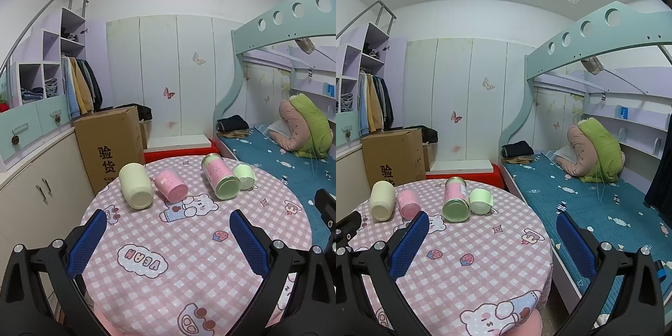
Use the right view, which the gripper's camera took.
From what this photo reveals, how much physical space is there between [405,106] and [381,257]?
1868mm

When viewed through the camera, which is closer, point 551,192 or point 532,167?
point 551,192

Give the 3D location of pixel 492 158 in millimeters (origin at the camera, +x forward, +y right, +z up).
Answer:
(1895, -139, 106)

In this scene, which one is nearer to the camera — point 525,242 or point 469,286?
point 469,286

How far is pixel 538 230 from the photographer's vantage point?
14.07 inches

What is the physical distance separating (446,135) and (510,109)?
778 mm

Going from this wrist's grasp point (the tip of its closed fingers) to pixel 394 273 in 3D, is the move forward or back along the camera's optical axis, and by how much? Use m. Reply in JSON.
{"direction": "back", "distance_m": 0.079}

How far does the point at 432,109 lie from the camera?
1.531m

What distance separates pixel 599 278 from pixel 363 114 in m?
1.522

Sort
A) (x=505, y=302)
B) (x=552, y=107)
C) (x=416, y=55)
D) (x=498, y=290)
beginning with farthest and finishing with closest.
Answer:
(x=552, y=107)
(x=416, y=55)
(x=498, y=290)
(x=505, y=302)

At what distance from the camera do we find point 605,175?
1250mm

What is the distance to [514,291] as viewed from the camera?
0.671 feet

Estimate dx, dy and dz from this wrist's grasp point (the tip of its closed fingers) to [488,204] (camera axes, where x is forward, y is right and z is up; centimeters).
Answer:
(26.3, -2.9, -5.4)

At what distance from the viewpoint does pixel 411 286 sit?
181 millimetres

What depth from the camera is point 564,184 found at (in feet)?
4.177

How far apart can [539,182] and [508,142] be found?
0.733 metres

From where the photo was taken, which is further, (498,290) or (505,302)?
(498,290)

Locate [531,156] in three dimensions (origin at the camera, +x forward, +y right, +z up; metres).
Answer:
(1.692, 0.297, 0.120)

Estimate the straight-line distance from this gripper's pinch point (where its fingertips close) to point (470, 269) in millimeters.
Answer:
193

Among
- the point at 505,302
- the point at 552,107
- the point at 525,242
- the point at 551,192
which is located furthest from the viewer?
the point at 552,107

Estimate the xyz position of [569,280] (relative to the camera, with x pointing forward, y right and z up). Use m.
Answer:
(0.491, 0.277, -0.452)

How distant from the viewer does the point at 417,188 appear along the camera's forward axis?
0.509 meters

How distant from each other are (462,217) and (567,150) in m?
1.476

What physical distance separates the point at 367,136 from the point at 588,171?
1883mm

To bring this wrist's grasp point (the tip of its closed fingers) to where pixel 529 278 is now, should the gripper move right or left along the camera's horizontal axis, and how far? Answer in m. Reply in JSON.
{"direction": "right", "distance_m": 0.057}

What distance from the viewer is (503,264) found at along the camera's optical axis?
26.2cm

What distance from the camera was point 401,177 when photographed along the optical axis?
3.328 feet
